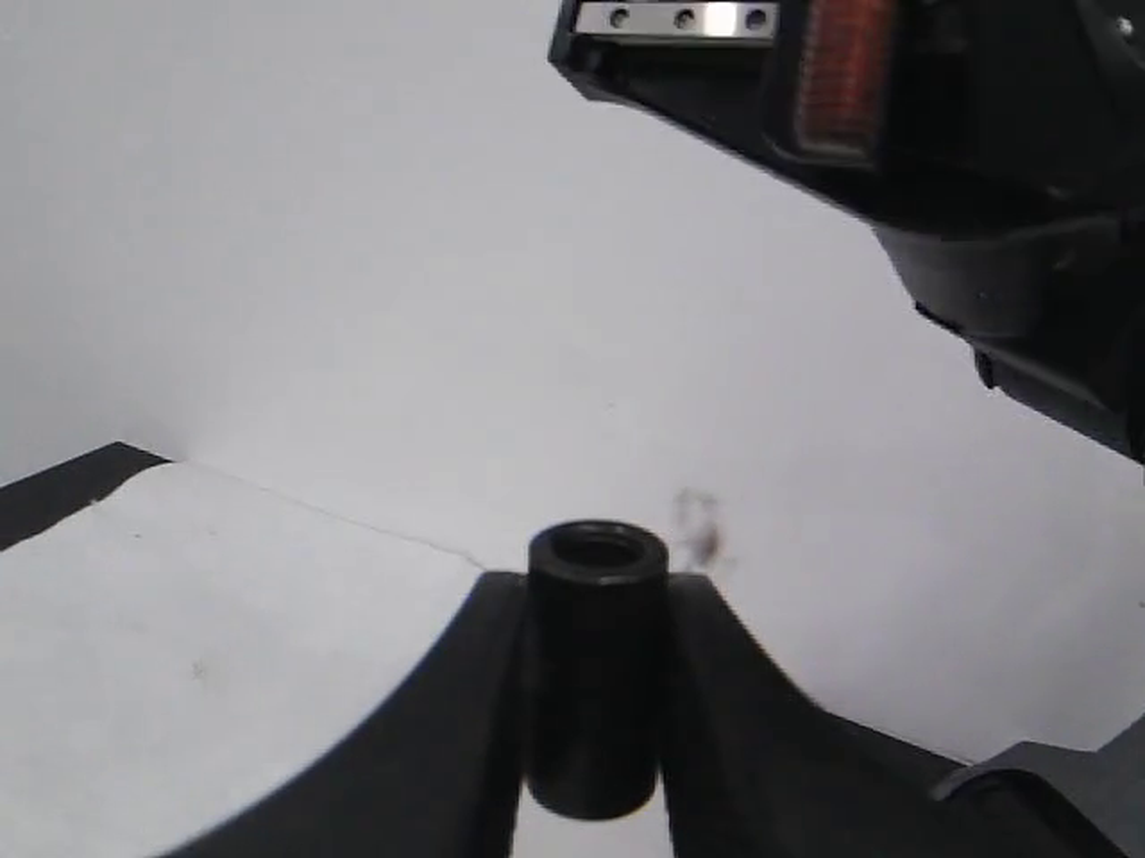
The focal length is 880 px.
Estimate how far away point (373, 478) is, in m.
0.746
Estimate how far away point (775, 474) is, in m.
0.647
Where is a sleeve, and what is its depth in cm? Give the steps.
Position in the image: (596, 698)
Edge pixels: (598, 521), (598, 819)
Apparent size = 819 - 521 = 298 px
True size ≈ 3.6 cm
Depth = focal length × true size / apparent size = 880 × 3.6 / 298 = 10.6 cm
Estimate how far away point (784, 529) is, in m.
0.663
